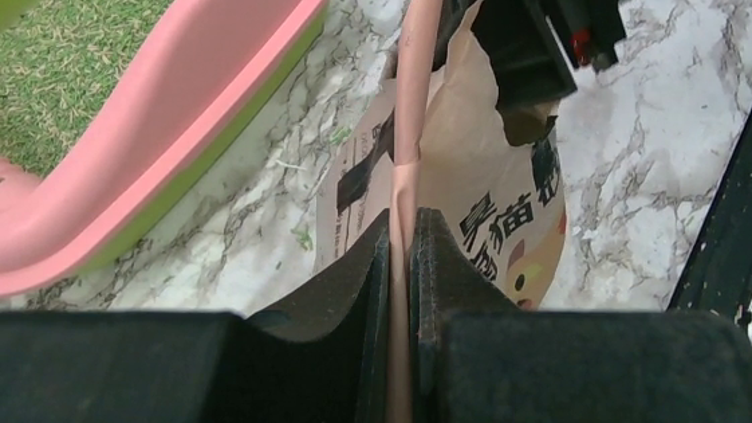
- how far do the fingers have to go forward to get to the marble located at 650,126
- Looks like 21.9cm.
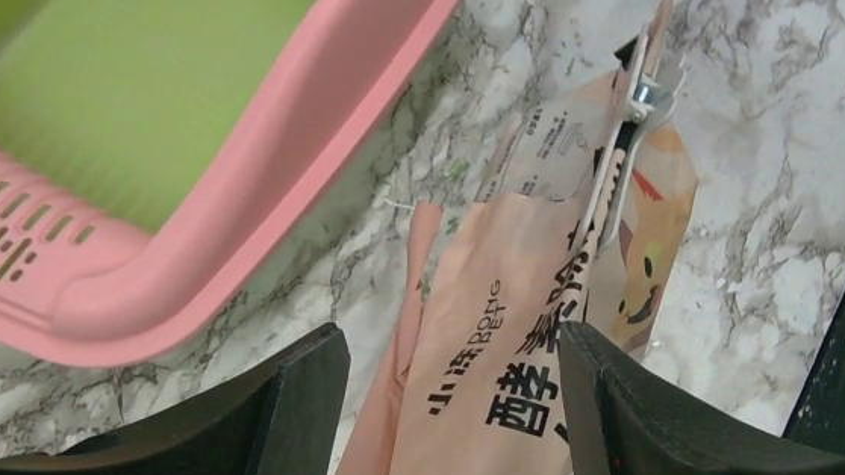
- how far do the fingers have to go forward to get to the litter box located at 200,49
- Looks like 29.6cm.
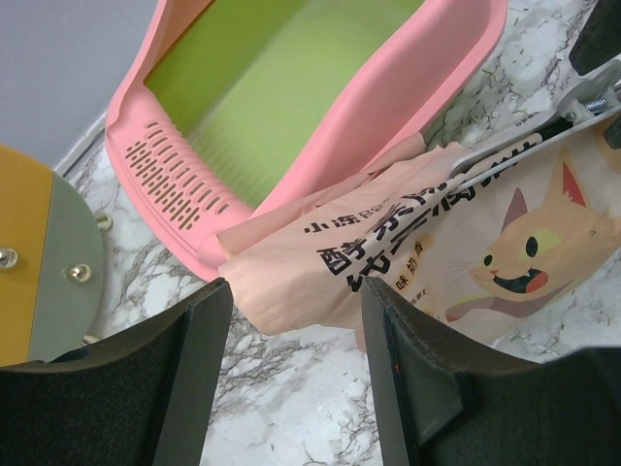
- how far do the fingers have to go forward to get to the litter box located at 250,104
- Looks like 33.5cm.
